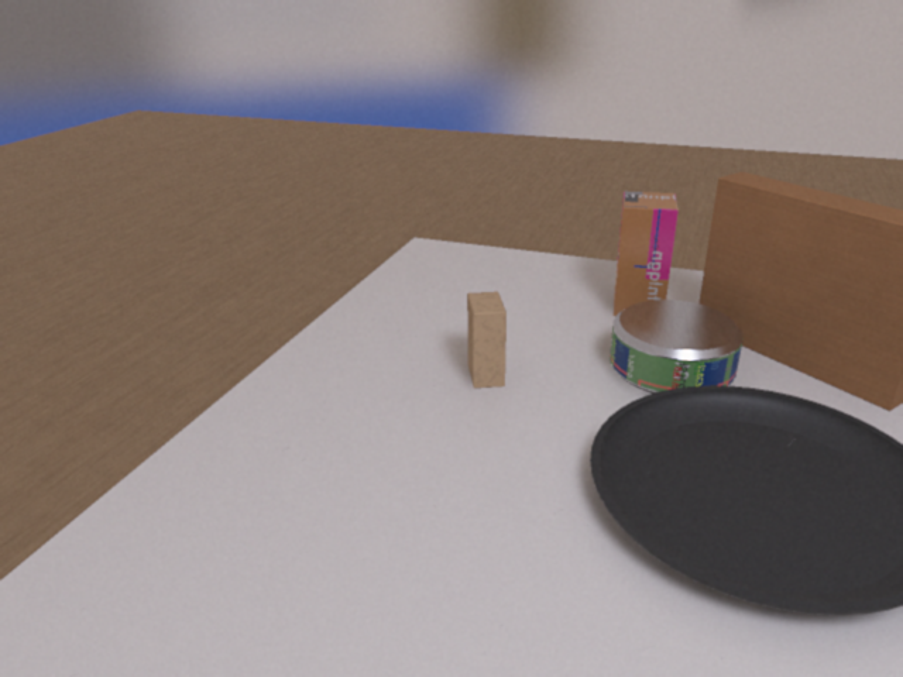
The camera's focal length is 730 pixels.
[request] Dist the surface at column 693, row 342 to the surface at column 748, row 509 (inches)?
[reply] 5 inches
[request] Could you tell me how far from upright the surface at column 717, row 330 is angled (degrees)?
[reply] 90 deg
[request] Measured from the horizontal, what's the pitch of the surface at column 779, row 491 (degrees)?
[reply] 0 deg
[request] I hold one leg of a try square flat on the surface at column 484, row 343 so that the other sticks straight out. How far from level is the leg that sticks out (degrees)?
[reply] 0 deg
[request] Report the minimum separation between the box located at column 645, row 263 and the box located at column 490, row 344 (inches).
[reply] 5 inches
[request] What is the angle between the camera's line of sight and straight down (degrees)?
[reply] 62 deg
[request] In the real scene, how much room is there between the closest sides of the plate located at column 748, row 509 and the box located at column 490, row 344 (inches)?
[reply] 3 inches
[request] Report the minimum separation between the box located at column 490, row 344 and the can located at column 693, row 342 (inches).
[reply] 3 inches
